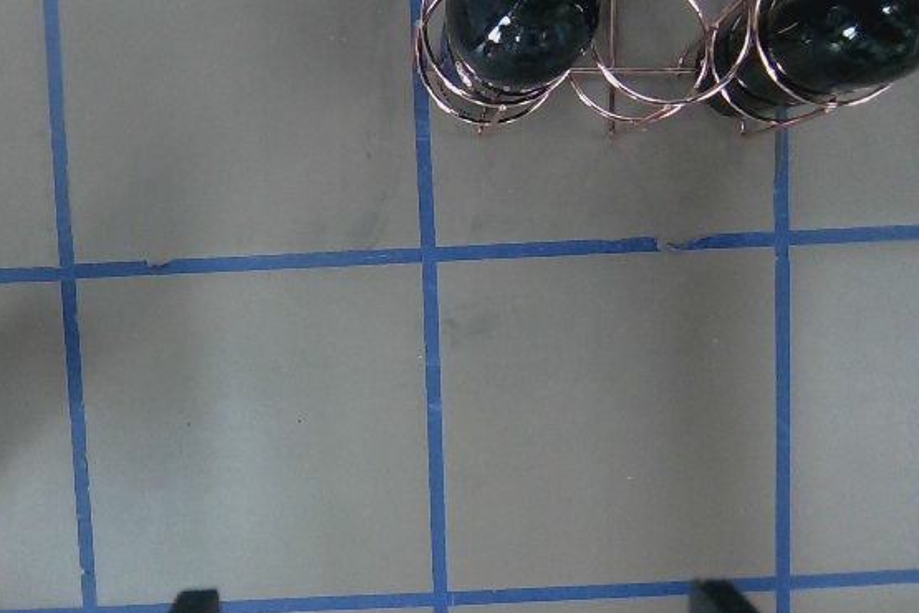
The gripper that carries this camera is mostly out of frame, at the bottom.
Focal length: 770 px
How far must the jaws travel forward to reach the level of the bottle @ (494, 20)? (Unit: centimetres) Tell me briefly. 18.5 cm from the fingertips.
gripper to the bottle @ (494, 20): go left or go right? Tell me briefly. Looks like right.
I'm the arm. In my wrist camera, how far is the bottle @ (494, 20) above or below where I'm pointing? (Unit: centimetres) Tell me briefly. Around 17.0 cm up, I think.
